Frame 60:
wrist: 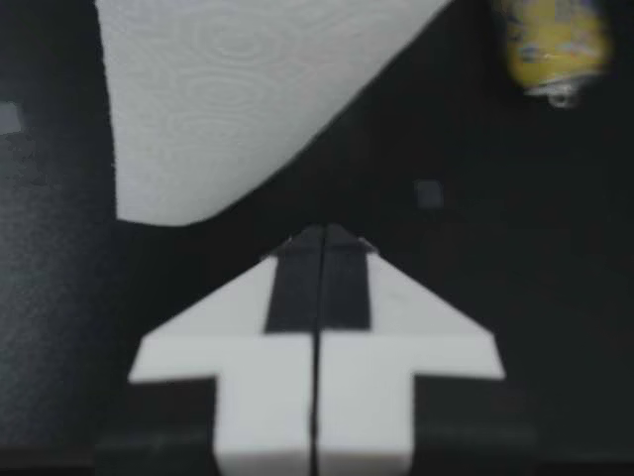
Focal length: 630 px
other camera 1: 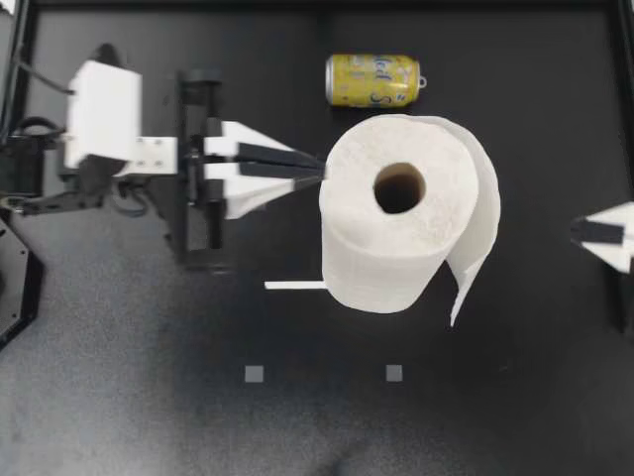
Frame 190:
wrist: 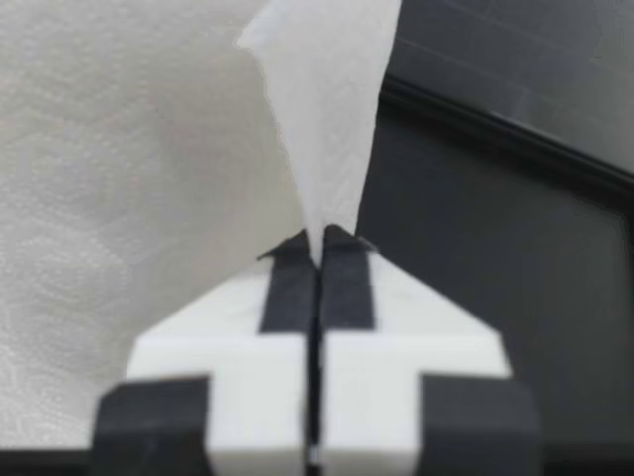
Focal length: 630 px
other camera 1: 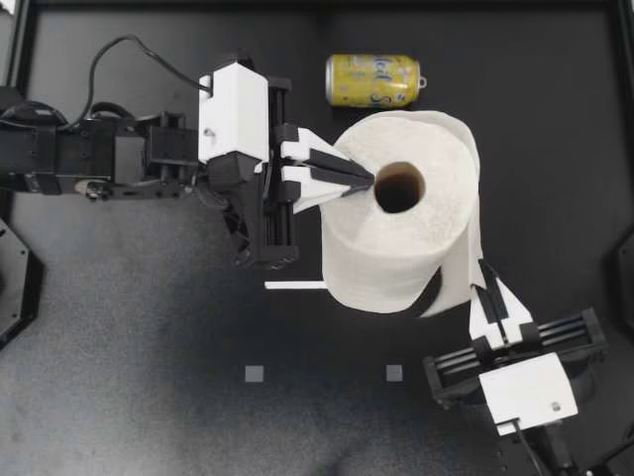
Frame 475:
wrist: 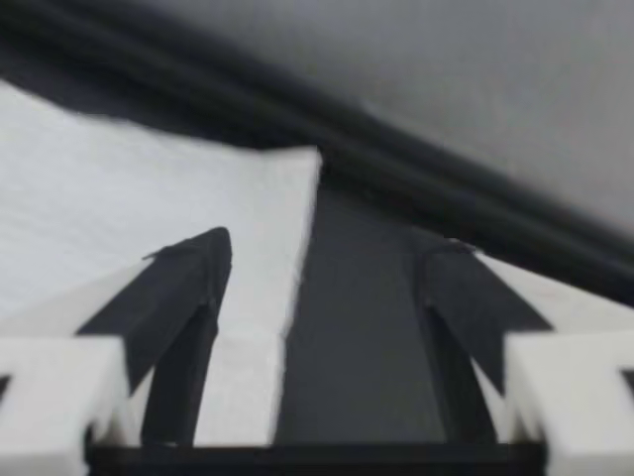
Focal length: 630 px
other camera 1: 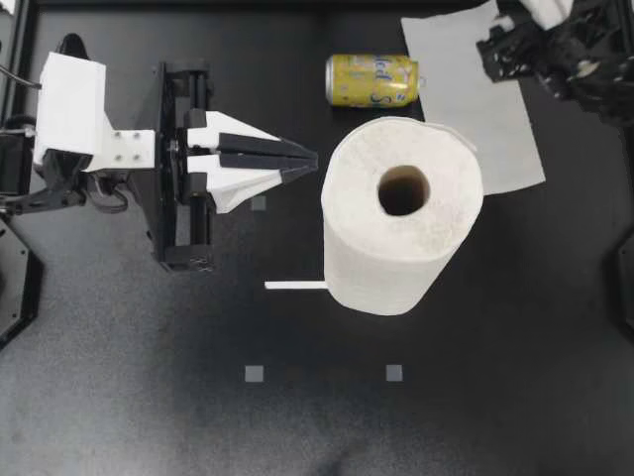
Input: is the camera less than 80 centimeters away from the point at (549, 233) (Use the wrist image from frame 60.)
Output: Yes.
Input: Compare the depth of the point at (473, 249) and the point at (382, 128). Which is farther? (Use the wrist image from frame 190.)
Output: The point at (382, 128).
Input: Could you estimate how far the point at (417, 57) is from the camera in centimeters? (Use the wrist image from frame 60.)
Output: About 45.4 centimeters.
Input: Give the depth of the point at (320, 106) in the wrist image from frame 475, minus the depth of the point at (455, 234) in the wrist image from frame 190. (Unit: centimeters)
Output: -21.0 centimeters.
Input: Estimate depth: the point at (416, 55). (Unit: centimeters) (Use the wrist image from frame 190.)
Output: About 62.9 centimeters.
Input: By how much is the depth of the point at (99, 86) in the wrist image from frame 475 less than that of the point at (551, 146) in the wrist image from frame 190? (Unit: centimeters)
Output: 34.1 centimeters.
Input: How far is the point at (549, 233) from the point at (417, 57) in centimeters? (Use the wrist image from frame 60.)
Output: About 16.3 centimeters.
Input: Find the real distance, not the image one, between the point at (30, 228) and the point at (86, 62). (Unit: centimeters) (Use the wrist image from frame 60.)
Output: About 10.9 centimeters.
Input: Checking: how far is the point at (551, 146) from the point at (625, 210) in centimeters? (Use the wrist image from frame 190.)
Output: About 9.4 centimeters.
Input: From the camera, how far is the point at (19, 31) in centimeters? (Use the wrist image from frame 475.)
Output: About 28.4 centimeters.
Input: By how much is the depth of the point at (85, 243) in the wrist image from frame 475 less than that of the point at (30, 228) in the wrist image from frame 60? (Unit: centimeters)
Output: 11.3 centimeters.
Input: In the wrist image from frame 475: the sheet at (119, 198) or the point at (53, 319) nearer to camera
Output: The point at (53, 319).
